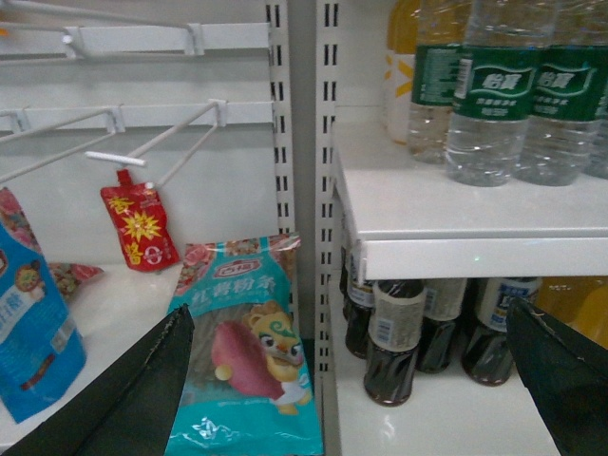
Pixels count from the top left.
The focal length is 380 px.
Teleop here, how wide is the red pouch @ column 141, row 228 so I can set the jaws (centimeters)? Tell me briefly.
The red pouch @ column 141, row 228 is roughly 8.6 centimeters across.

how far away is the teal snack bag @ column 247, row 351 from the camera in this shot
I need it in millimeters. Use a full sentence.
Along the camera's viewing axis, the teal snack bag @ column 247, row 351 is 441 millimeters out.

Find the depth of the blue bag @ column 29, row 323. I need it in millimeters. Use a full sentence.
The distance from the camera to the blue bag @ column 29, row 323 is 417 millimeters.

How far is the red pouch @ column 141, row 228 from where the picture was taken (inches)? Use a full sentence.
The red pouch @ column 141, row 228 sits 25.0 inches from the camera.

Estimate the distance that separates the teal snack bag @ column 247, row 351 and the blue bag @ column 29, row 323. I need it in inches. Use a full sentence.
The direct distance between the teal snack bag @ column 247, row 351 and the blue bag @ column 29, row 323 works out to 9.5 inches.

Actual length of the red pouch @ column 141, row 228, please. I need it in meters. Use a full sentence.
Taking its longest dimension, the red pouch @ column 141, row 228 measures about 0.176 meters.

